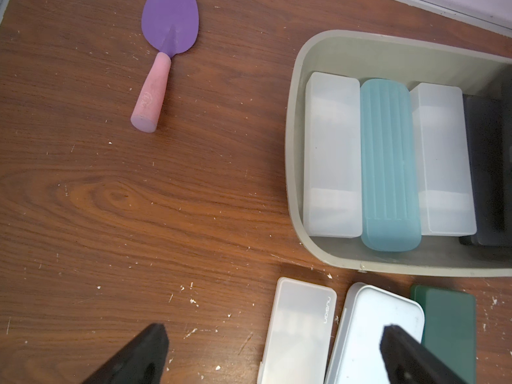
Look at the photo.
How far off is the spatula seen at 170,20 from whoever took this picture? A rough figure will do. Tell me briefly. In this image, the depth of the spatula seen at 170,20 is roughly 303 mm.
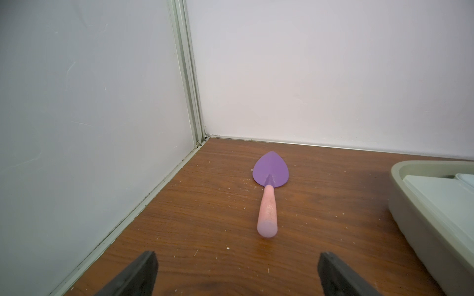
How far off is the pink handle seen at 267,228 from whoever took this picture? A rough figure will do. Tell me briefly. In this image, the depth of the pink handle seen at 267,228 is roughly 212 mm.
